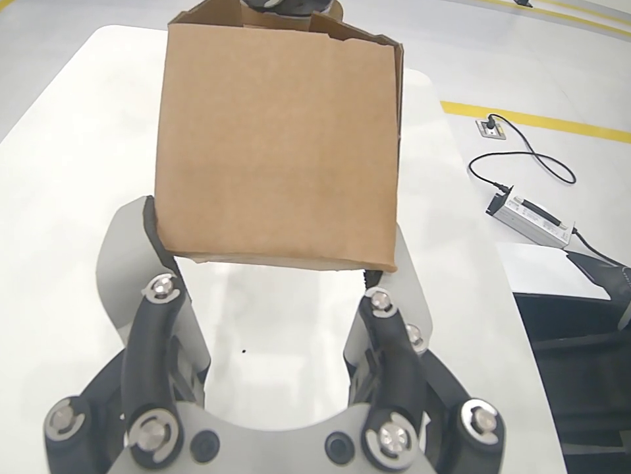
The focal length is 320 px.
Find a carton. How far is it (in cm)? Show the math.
Location: (277, 141)
Endpoints: (159, 120), (399, 131)
Size in pixels = √((399 - 159)² + (131 - 120)²) = 240 px
Physical size ≈ 8.1 cm
Distance = focal length × physical size / size in pixels = 320 × 8.1 / 240 = 10.8 cm
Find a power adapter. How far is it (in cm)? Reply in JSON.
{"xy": [531, 213], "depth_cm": 109.0}
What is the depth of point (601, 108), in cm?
164.1
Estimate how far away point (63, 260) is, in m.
0.294
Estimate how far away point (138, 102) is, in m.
0.431
